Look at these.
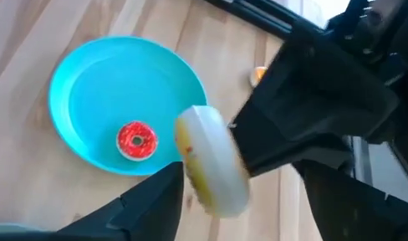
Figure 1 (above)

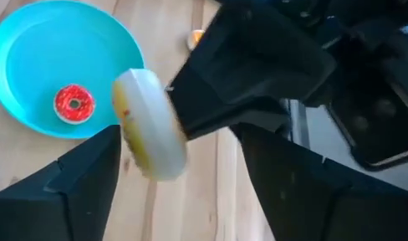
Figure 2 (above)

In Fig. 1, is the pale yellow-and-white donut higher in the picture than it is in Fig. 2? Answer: No
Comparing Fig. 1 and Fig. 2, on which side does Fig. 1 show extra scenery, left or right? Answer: Left
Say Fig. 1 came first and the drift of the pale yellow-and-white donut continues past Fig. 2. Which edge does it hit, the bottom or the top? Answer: The top
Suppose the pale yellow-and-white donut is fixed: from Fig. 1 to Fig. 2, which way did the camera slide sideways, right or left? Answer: Right
